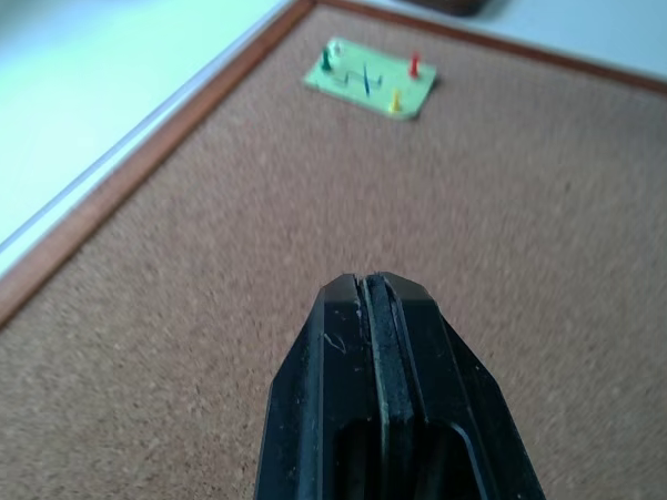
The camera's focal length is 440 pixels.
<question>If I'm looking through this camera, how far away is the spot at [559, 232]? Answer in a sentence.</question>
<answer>The depth at the spot at [559, 232] is 216 mm.</answer>
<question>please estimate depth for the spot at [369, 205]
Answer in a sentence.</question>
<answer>The spot at [369, 205] sits 221 mm from the camera.</answer>
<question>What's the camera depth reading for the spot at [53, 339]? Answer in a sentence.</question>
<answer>The spot at [53, 339] sits 172 mm from the camera.</answer>
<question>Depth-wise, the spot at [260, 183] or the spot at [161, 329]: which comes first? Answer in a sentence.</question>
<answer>The nearer to the camera, of the spot at [260, 183] and the spot at [161, 329], is the spot at [161, 329].</answer>
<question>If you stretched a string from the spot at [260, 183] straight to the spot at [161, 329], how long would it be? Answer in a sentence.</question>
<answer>The Euclidean distance from the spot at [260, 183] to the spot at [161, 329] measures 90 mm.</answer>
